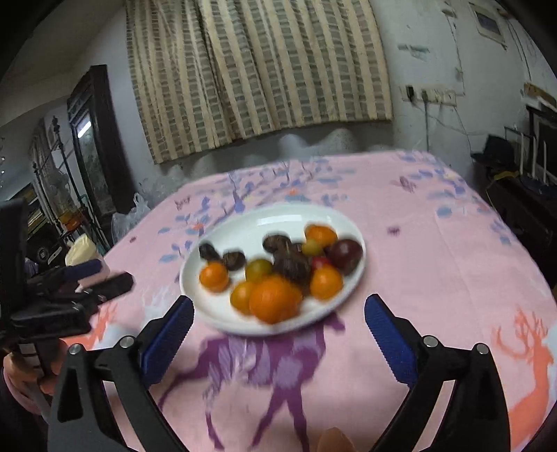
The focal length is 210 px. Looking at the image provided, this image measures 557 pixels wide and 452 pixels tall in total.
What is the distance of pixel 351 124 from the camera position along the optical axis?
926 millimetres

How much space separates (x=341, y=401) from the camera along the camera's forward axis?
0.452 ft

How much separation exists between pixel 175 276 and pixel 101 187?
1632mm

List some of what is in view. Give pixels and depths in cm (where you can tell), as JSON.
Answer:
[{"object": "white plate", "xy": [244, 226], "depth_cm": 38.2}, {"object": "cream lid", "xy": [82, 249]}, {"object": "purple plum", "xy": [345, 255], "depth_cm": 22.2}]

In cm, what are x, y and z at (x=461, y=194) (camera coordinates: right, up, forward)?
(37.4, 8.8, 31.6)

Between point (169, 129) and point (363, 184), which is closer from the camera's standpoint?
point (363, 184)

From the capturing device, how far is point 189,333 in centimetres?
23.1

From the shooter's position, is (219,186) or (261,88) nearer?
(219,186)

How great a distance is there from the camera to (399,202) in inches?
14.36

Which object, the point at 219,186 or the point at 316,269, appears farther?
the point at 219,186

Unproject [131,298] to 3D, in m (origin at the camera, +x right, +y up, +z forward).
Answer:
(-0.263, -0.109, 0.303)

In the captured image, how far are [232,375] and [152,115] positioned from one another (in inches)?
57.73

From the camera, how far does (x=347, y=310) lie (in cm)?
21.6

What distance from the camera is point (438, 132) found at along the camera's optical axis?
796mm

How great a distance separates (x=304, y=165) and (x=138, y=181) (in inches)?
57.96

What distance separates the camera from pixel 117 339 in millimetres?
229

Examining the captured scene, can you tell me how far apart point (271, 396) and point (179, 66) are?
4.303 feet

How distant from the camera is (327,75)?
785mm
